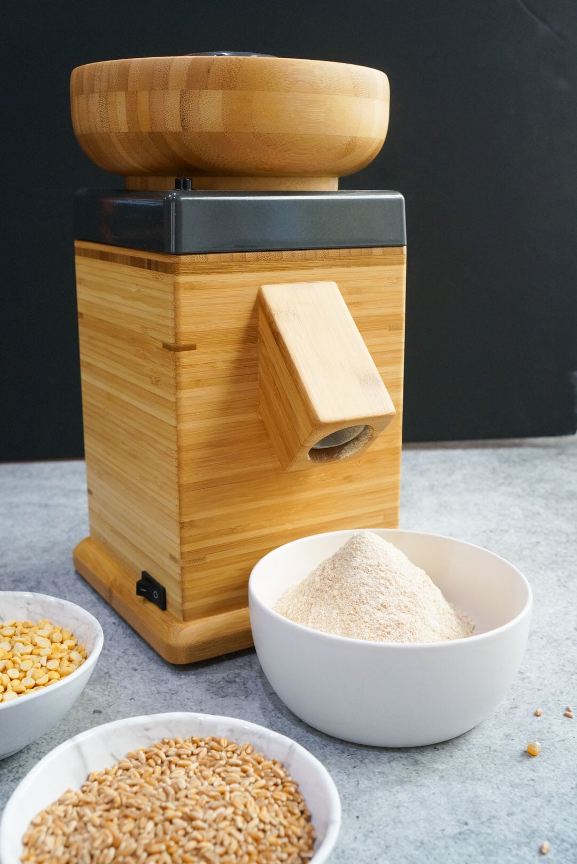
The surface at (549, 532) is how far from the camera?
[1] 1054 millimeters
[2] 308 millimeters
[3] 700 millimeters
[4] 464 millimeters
[1] 1054 millimeters
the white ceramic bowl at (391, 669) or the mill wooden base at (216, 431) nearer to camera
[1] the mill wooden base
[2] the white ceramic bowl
[2] the white ceramic bowl
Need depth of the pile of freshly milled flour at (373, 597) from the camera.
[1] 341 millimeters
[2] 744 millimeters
[2] 744 millimeters
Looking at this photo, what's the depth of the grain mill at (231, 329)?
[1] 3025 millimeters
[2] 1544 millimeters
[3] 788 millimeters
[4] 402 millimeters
[3] 788 millimeters
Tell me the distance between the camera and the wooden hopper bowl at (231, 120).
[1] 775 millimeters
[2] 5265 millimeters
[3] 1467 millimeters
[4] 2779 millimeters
[1] 775 millimeters
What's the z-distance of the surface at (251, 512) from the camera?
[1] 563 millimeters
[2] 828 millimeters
[2] 828 millimeters
